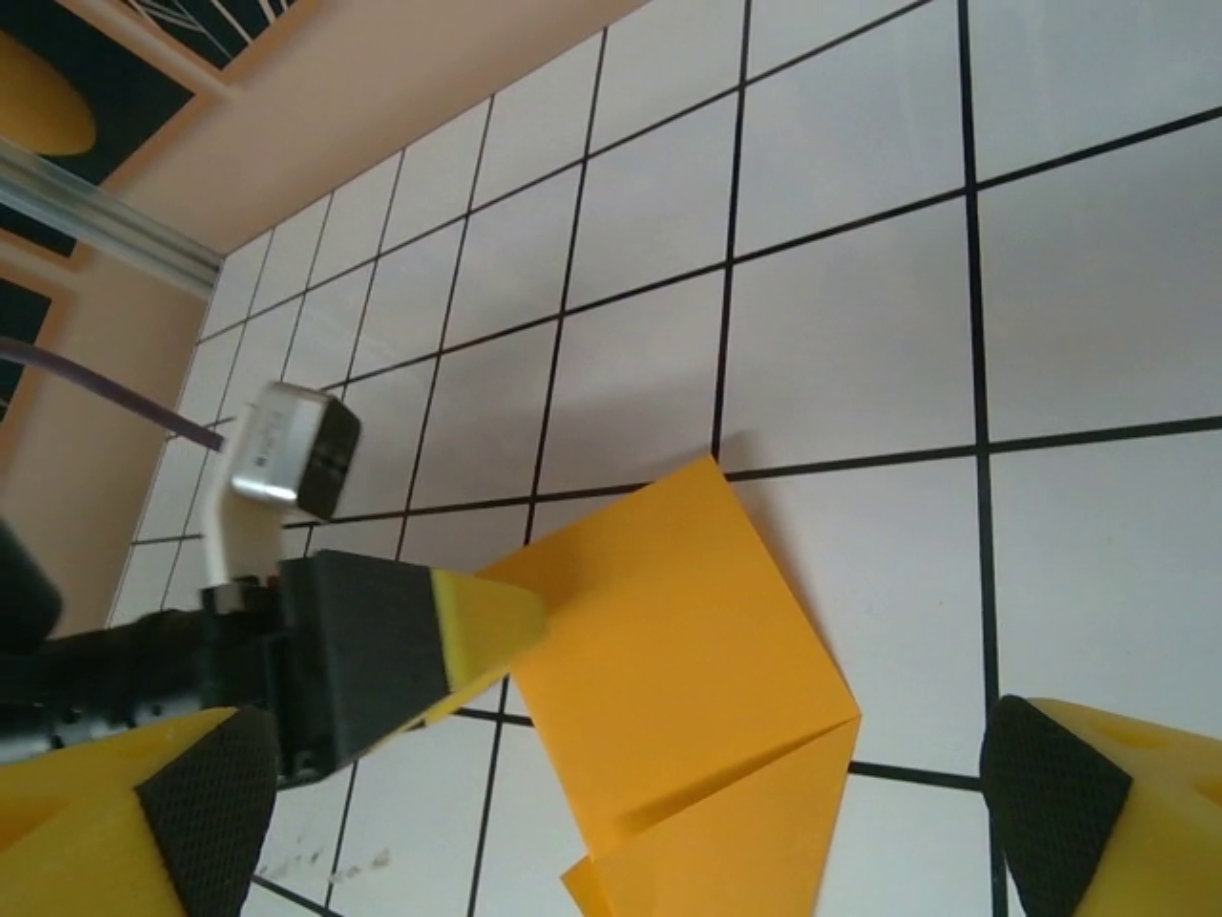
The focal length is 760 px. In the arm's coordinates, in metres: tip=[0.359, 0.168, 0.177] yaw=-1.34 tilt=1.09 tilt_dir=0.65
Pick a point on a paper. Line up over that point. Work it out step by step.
Paper: pixel (694, 707)
Spot straight below the gripper: (988, 801)
Error right in the image ≈ -0.087 m
Error up in the image ≈ 0.035 m
Image right, in the arm's axes = (cos(yaw), sin(yaw)) = (cos(-1.34), sin(-1.34)) = (0.229, -0.973)
Image up, in the arm's axes = (-sin(yaw), cos(yaw)) = (0.973, 0.229)
Move = error right * image right + error up * image up = -0.087 * (0.229, -0.973) + 0.035 * (0.973, 0.229) = (0.014, 0.093) m
Target = tip + move = (0.359, 0.168) + (0.014, 0.093) = (0.373, 0.261) m
Length of the move = sqrt(0.014^2 + 0.093^2) = 0.094 m
Lined up before the move (within 0.02 m)? 0.094 >= 0.02, so no
